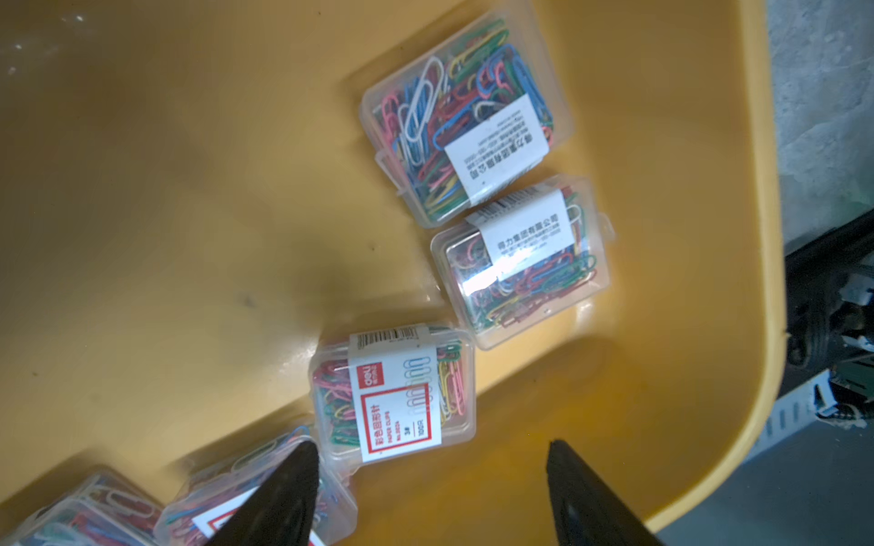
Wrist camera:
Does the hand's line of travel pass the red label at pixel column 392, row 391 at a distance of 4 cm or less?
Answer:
yes
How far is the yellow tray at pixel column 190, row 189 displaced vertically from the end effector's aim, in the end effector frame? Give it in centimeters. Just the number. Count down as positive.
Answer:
-6.3
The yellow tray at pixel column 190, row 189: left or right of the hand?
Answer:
left
